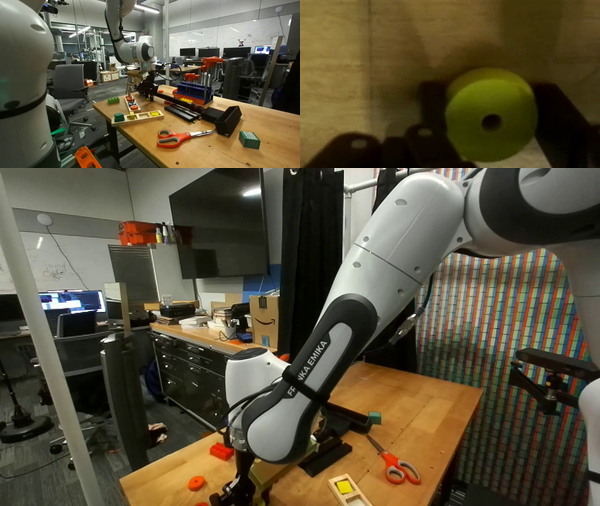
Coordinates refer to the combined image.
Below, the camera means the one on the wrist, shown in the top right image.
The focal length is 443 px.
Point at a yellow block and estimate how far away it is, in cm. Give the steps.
Location: (492, 106)
Opposite edges: (484, 67), (497, 161)
Apparent span = √((497 - 484)² + (161 - 67)²) = 95 px
Real span ≈ 3.5 cm
Distance from the camera = focal length · real span / apparent span = 443 · 3.5 / 95 = 16.3 cm
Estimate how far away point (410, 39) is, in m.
0.161
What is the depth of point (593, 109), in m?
0.172
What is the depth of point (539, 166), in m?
0.182
